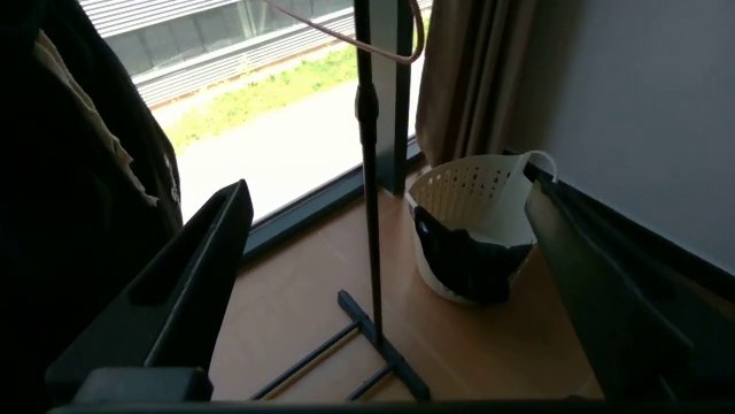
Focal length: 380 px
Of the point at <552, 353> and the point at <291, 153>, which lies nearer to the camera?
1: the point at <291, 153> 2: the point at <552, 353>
2

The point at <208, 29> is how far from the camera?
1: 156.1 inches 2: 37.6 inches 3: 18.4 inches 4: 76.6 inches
2

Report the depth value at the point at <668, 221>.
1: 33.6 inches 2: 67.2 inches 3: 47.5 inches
3

